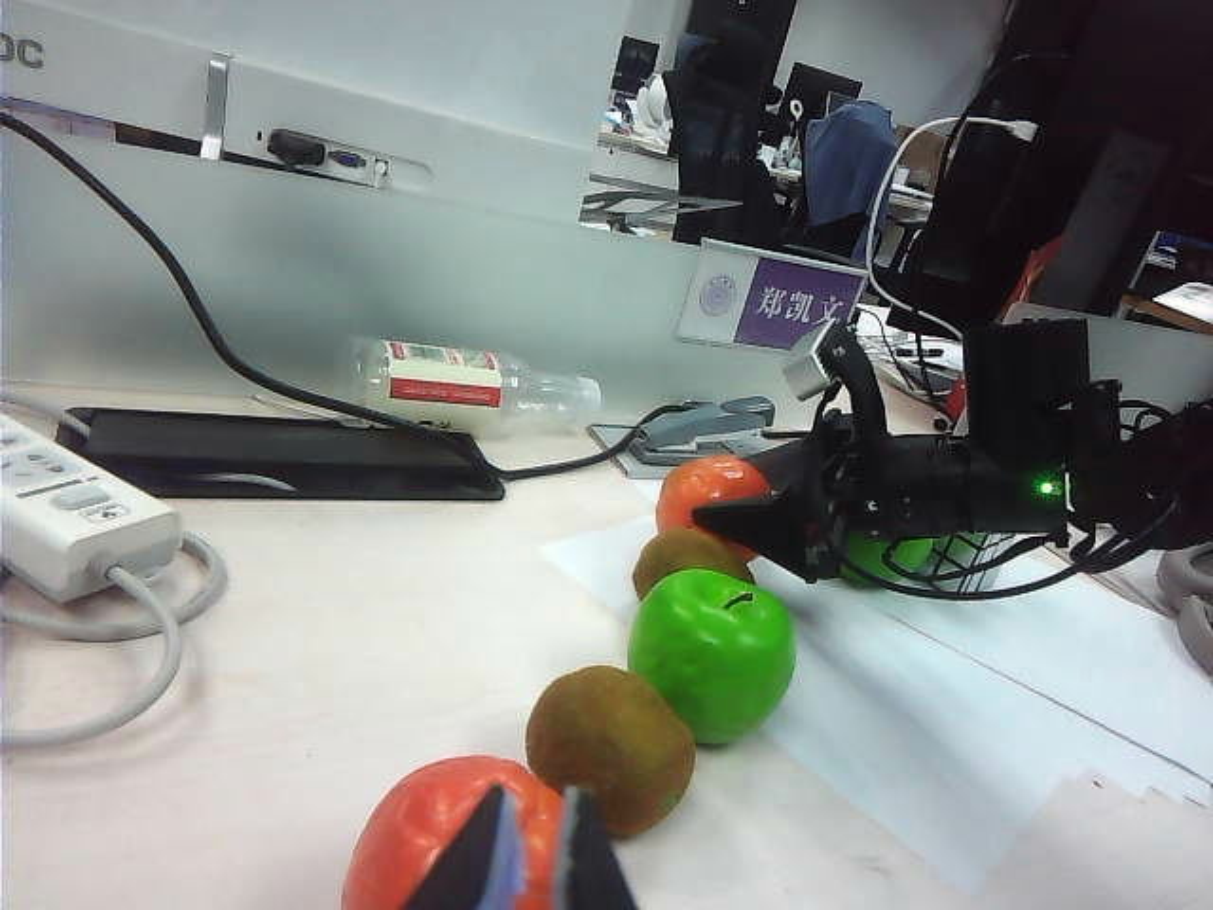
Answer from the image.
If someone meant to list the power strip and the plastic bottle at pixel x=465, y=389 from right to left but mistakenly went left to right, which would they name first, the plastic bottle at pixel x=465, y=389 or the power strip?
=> the power strip
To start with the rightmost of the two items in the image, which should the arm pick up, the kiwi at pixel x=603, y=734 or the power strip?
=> the kiwi
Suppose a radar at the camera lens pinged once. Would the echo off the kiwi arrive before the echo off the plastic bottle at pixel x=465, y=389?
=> yes
